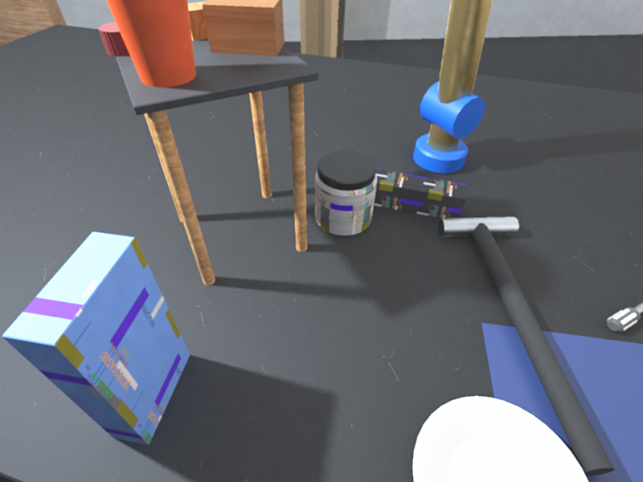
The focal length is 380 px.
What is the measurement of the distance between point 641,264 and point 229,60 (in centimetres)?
60.3

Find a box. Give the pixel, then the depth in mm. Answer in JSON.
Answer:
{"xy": [419, 194], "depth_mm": 579}

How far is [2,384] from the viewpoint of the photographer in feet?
1.32

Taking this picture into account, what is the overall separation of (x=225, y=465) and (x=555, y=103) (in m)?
1.00

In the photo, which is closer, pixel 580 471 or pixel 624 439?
pixel 580 471

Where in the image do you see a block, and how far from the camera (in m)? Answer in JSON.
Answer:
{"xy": [244, 26], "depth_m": 0.378}

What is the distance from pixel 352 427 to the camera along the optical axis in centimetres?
37.4

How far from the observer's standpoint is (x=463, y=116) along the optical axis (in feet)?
2.00

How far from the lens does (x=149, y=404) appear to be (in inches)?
13.88

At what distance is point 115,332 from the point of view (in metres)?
0.29

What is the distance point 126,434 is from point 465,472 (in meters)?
0.31

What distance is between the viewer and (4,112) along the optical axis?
0.83 meters

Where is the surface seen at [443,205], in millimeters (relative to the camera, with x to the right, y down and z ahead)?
(186, -55, 579)

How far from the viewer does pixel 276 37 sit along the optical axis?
15.24 inches

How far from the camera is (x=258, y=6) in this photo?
364 millimetres

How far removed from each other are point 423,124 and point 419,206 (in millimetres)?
300

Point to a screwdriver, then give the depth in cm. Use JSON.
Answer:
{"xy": [624, 318], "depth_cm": 44.8}

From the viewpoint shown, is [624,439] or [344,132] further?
[344,132]

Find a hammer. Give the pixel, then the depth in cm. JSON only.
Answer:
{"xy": [533, 339], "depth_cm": 41.9}

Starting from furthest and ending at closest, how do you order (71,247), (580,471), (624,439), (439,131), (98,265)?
(439,131) → (71,247) → (624,439) → (580,471) → (98,265)

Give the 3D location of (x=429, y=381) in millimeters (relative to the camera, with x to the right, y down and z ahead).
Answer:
(116, 152, 408)
